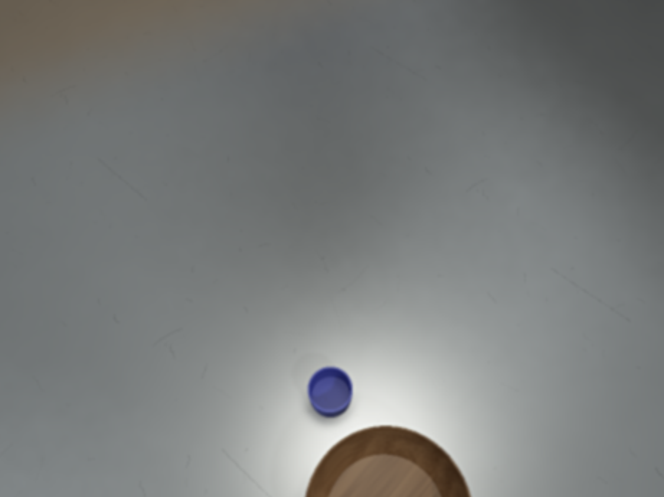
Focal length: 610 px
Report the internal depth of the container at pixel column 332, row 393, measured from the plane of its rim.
0.02 meters
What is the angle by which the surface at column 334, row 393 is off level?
0 degrees
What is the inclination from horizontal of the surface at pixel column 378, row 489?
0 degrees
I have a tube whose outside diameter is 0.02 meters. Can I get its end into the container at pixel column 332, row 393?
yes
